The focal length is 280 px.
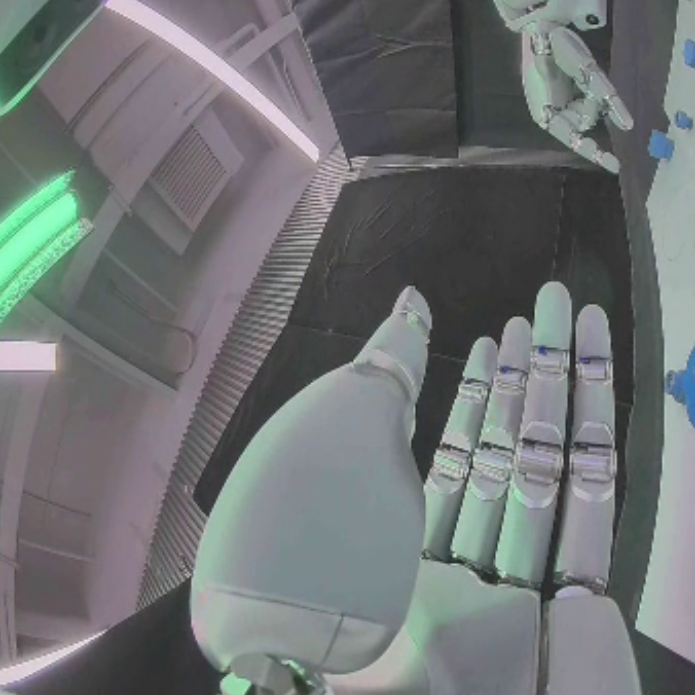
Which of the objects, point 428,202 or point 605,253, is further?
point 428,202

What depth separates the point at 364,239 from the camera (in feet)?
3.802

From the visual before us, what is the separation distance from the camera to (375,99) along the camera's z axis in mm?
1116

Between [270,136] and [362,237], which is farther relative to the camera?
[270,136]

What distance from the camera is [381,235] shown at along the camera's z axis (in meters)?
1.122

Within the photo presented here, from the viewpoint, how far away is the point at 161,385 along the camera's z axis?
5.252 ft

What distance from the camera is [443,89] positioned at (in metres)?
0.945

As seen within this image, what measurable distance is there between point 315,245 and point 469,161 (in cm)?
78.2

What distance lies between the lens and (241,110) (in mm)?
1941

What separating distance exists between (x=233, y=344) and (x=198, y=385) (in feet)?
0.989

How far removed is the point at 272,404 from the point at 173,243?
147.9cm

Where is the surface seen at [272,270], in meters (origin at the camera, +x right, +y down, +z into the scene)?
(-0.400, -0.331, 1.457)

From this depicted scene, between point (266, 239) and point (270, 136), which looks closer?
point (266, 239)

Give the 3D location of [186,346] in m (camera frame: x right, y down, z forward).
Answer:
(-1.043, -0.032, 1.663)

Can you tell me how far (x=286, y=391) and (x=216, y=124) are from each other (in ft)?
6.322

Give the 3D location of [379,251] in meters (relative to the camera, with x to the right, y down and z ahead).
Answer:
(0.120, -0.306, 1.085)

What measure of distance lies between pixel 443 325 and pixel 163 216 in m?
1.981

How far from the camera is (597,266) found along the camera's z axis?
0.633 m

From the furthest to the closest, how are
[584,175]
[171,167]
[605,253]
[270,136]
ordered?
[270,136], [171,167], [584,175], [605,253]

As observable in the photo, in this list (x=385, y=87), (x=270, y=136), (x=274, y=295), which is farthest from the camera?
(x=270, y=136)

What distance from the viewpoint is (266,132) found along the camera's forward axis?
2133 mm

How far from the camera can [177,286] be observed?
6.043ft

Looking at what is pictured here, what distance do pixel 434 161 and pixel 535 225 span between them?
588mm
